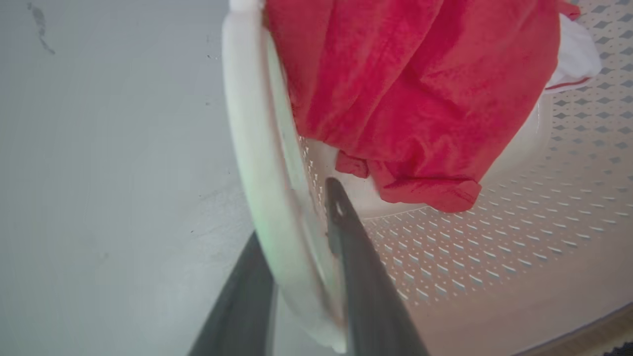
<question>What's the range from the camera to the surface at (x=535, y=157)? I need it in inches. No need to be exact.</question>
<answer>10 in</answer>
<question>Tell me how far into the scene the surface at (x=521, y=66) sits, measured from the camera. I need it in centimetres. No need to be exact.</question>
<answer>17 cm</answer>
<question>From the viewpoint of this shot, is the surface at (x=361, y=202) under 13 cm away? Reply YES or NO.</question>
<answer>NO</answer>
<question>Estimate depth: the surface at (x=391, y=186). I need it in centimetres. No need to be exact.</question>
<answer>23 cm</answer>
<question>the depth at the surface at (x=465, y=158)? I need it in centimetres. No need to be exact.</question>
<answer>20 cm</answer>
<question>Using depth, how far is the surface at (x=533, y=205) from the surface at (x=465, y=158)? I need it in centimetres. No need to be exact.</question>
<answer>9 cm</answer>
